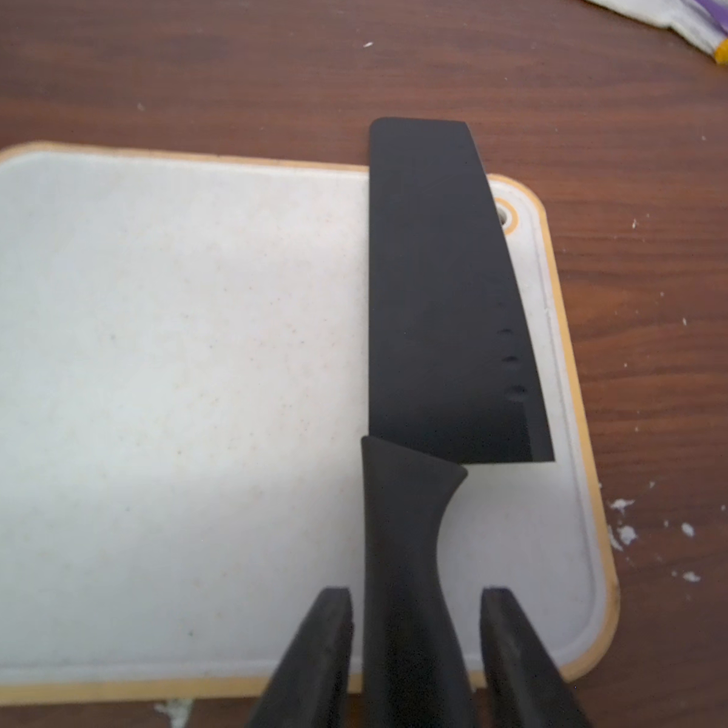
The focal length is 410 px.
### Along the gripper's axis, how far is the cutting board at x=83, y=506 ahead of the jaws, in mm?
37 millimeters in the pointing direction.

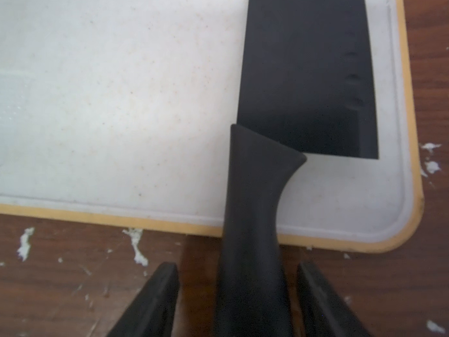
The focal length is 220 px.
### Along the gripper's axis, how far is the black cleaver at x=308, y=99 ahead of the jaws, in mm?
52 millimeters in the pointing direction.

